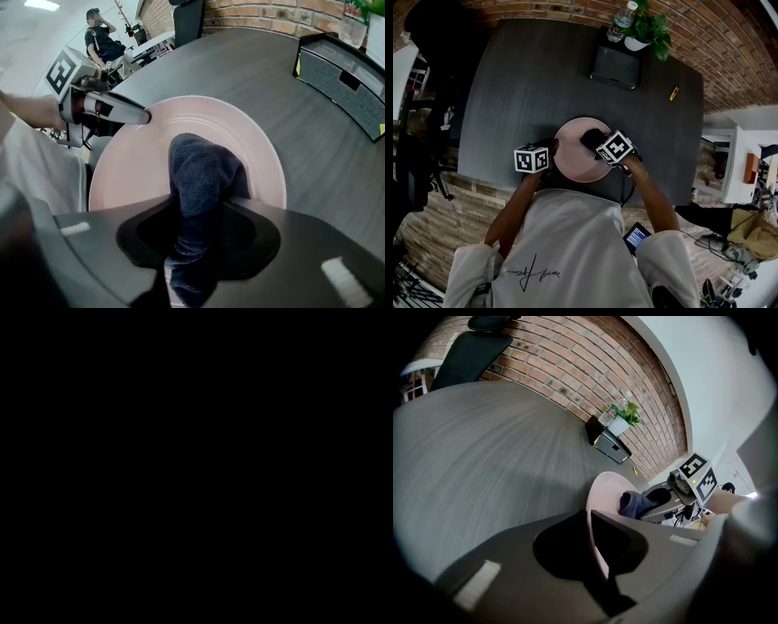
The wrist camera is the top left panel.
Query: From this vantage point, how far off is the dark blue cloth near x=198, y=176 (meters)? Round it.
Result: about 0.09 m
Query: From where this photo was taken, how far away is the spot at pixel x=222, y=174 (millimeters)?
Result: about 99 mm
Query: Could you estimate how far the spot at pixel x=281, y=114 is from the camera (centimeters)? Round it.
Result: about 13 cm
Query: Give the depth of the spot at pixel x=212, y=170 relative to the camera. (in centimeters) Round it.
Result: about 10 cm
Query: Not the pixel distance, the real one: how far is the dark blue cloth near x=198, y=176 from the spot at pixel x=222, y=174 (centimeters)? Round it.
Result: about 2 cm
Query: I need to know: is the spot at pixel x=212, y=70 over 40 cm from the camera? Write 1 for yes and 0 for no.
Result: 0
